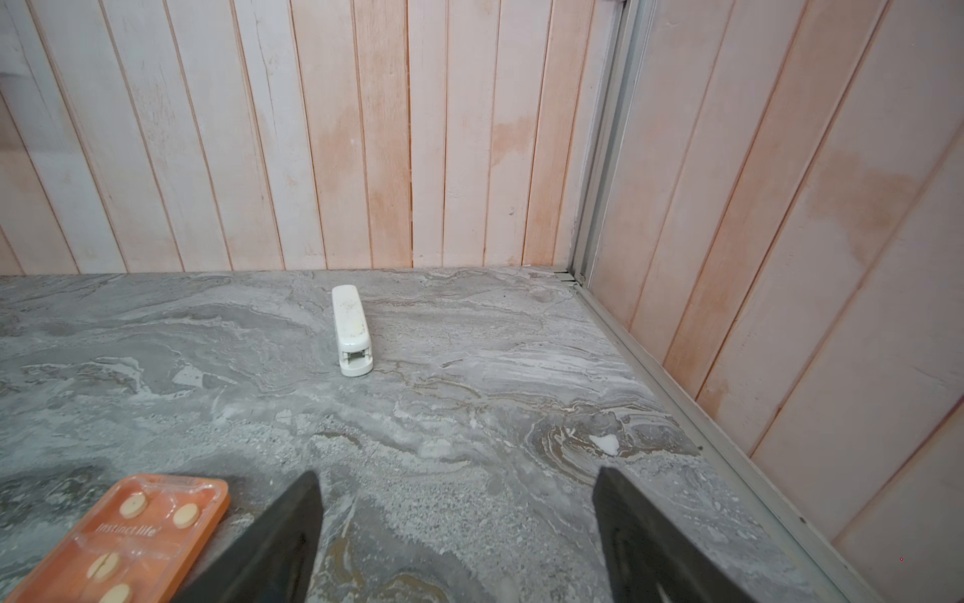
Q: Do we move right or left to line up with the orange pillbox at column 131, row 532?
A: Left.
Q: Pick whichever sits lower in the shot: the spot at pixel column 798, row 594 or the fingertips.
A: In the shot, the spot at pixel column 798, row 594 appears lower than the fingertips.
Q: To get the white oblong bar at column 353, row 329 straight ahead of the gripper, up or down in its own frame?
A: Shift down.
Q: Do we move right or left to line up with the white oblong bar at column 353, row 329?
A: Left.
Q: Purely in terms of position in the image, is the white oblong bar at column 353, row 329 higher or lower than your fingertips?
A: The white oblong bar at column 353, row 329 is higher in the image.
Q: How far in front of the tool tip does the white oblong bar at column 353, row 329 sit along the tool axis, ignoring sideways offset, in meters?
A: About 0.207 m along the axis.
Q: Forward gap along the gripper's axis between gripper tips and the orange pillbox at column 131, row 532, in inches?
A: 1.8 in forward.
